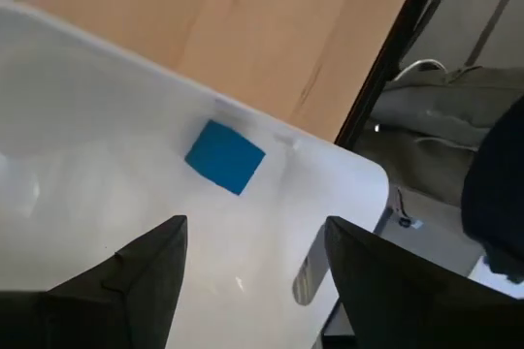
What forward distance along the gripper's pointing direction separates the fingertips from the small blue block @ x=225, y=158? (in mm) 77 millimeters
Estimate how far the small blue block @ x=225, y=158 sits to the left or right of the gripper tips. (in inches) 0.6 inches to the left
